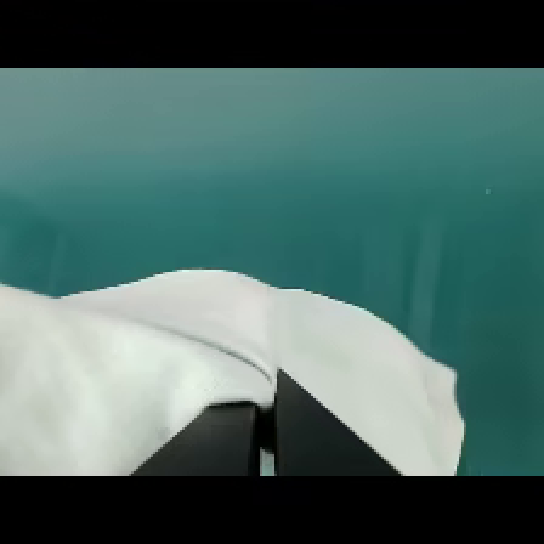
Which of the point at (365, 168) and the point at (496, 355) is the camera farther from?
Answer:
point at (365, 168)
